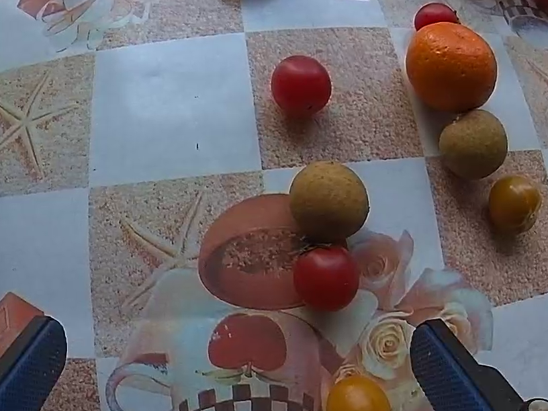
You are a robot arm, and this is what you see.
Input: If a scanner read the photo column by column starting from the right, which would it reach first: the brownish fruit at pixel (513, 194) or the red tomato at pixel (326, 273)?
Output: the brownish fruit
Input: If the brownish fruit at pixel (513, 194) slid into the red tomato at pixel (326, 273), which way would the red tomato at pixel (326, 273) get knocked from the camera's view, left or right?
Output: left
